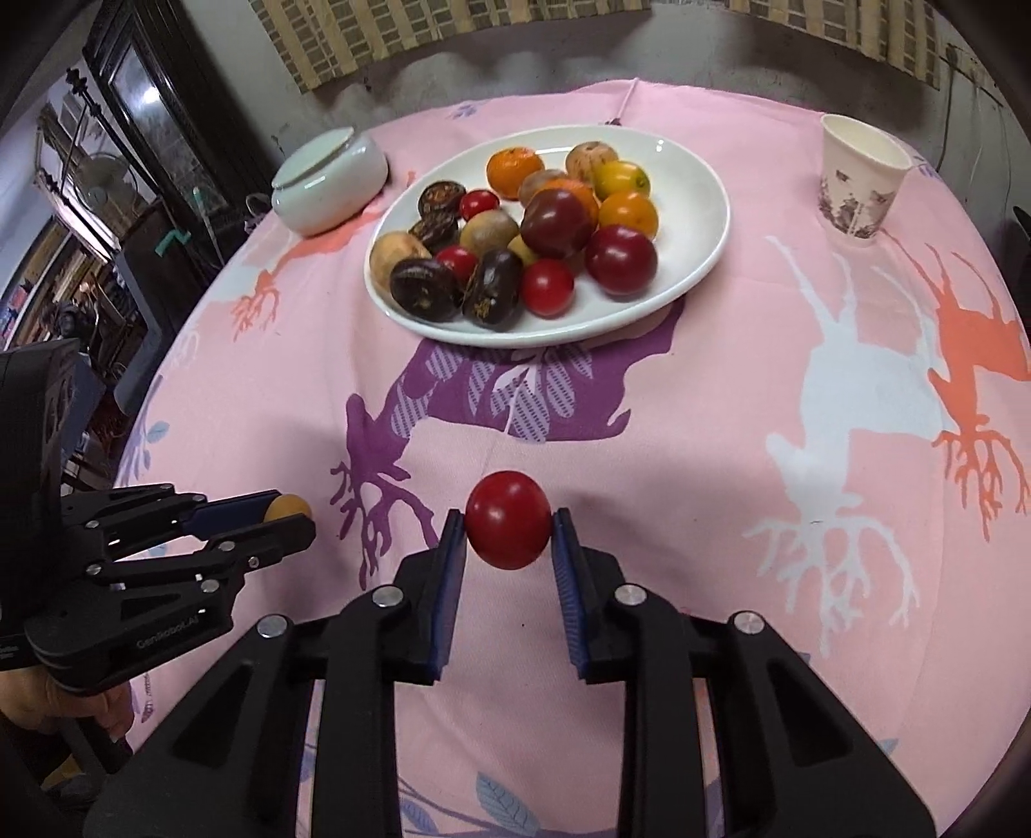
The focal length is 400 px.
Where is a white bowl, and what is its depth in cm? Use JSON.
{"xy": [323, 184], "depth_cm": 31.5}
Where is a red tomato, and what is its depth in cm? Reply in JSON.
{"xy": [506, 510], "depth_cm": 11.6}
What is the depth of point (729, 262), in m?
0.210
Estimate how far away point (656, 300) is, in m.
0.171
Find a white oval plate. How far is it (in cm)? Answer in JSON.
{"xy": [689, 193], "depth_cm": 22.8}
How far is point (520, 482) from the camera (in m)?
0.121
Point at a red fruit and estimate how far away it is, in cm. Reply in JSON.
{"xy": [620, 257], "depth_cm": 18.6}
